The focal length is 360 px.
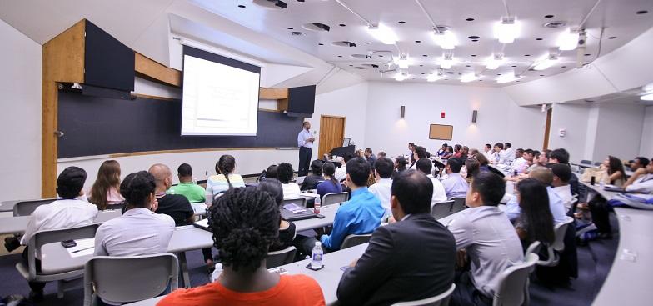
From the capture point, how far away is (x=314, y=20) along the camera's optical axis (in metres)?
7.54

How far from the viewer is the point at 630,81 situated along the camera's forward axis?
846 centimetres

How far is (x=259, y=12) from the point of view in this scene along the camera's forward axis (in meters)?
7.25

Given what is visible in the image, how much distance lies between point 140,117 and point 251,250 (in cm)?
739

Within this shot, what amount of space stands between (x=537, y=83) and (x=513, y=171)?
546 centimetres

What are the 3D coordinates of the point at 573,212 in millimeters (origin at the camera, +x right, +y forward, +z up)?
(4050, 5941, -970)

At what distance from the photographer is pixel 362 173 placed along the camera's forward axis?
3.22 meters

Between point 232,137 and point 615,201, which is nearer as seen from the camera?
point 615,201

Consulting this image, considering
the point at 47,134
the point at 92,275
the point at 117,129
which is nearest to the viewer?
the point at 92,275

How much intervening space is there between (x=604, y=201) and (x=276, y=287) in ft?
21.2

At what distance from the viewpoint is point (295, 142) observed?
12938 mm

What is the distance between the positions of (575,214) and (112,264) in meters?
6.58

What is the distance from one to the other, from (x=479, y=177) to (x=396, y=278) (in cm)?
136

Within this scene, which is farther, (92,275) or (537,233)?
(537,233)

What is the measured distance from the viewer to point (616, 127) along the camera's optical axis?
1250 centimetres

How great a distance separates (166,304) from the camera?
1.15 meters

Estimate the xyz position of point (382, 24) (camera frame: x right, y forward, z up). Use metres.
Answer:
(1.17, 7.51, 2.66)

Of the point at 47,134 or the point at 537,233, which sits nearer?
the point at 537,233

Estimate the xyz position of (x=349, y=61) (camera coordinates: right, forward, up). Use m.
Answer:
(0.76, 12.05, 3.05)

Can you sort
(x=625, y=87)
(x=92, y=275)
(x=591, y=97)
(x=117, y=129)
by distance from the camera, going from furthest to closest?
(x=591, y=97) → (x=625, y=87) → (x=117, y=129) → (x=92, y=275)

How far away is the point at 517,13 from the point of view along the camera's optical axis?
6195mm

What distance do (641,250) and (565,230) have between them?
63 centimetres

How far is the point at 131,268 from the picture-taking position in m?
2.16
